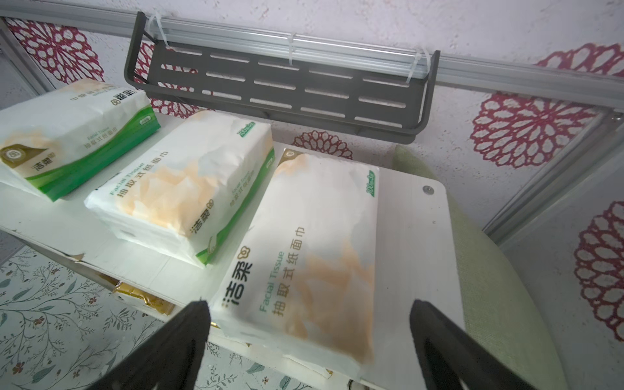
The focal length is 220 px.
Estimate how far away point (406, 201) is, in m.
0.235
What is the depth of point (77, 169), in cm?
22.0
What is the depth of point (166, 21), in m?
0.374
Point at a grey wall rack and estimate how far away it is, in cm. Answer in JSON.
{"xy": [362, 103], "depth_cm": 35.2}
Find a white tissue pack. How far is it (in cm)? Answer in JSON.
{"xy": [172, 205], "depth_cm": 15.0}
